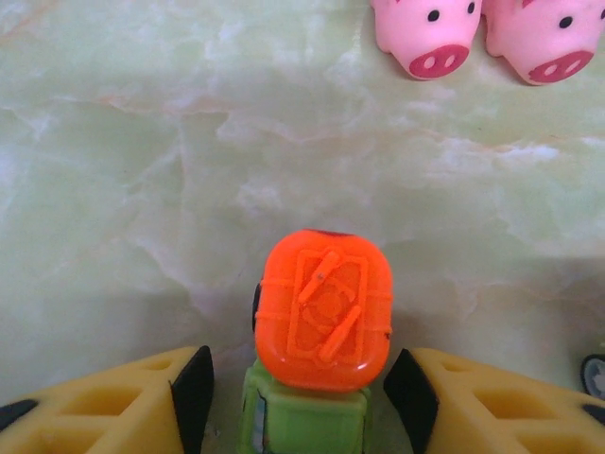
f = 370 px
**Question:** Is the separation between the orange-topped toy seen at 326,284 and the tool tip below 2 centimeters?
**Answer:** No

